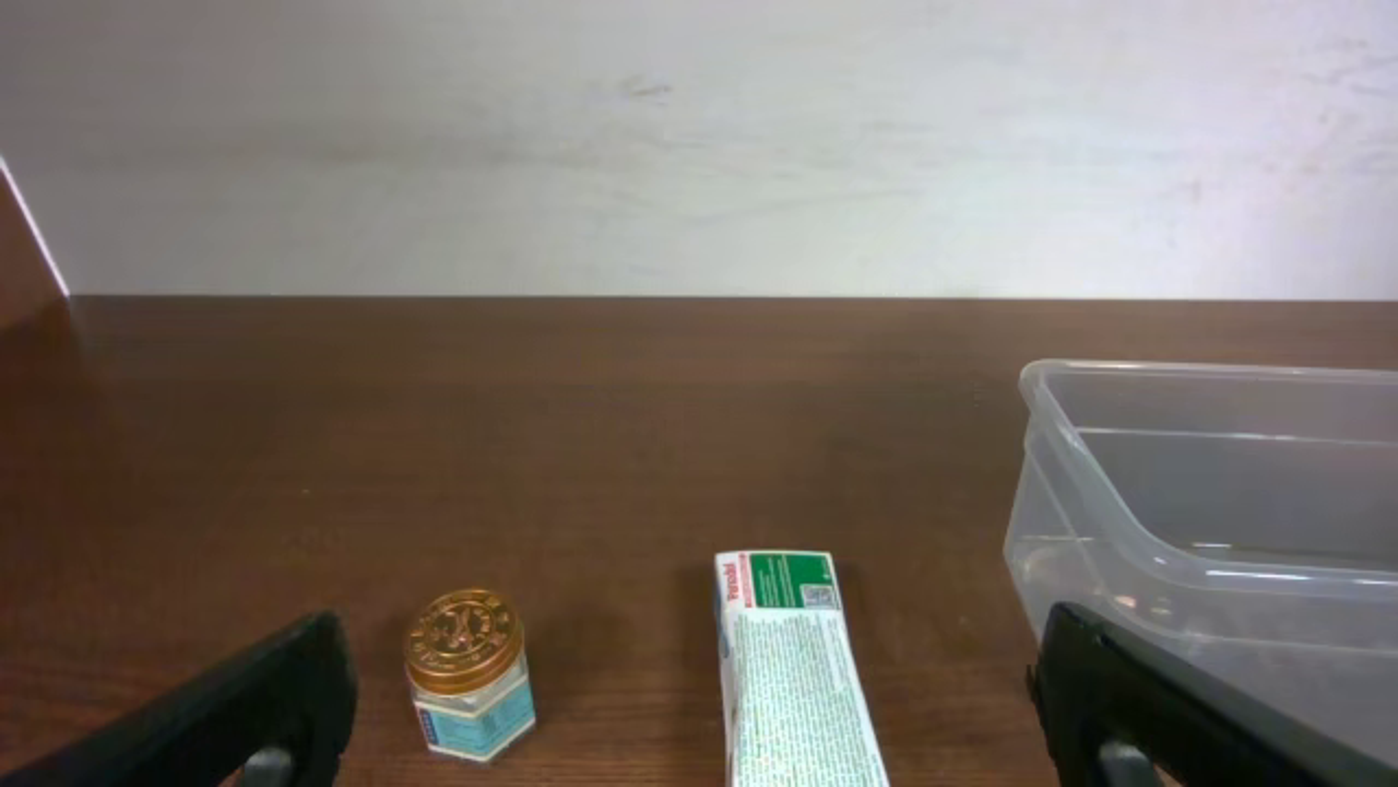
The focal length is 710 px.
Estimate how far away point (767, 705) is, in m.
0.244
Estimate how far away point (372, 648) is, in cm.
30.1
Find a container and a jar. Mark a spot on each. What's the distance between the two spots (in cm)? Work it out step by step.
Container: pixel (1206, 514), depth ≈ 34.2 cm
Jar: pixel (464, 645), depth ≈ 24.2 cm
Offset in the image plane ≈ 32.8 cm
Depth offset = 34.2 − 24.2 = 10.0 cm
Total distance = √(offset in the image plane² + depth offset²) = √(32.8² + 10.0²) = 34.3 cm
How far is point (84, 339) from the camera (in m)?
0.560
